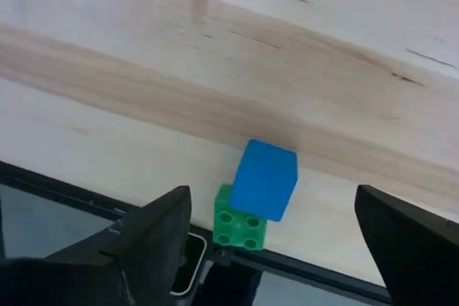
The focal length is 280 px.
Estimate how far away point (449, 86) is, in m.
0.14
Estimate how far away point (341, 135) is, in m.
0.16
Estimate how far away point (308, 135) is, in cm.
16.0
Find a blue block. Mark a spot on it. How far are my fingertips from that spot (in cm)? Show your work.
Where the fingertips would meet: pixel (281, 200), depth ~ 10.9 cm
Blue block: pixel (265, 181), depth ~ 14.3 cm
Forward = object depth - fingertip depth = 14.3 - 10.9 = 3.4 cm
Right of the fingertips ~ -0.5 cm
Down from the fingertips ~ -0.4 cm
Total distance = sqrt(forward**2 + right**2 + down**2) = sqrt(3.4**2 + (-0.5)**2 + (-0.4)**2) = 3.5 cm
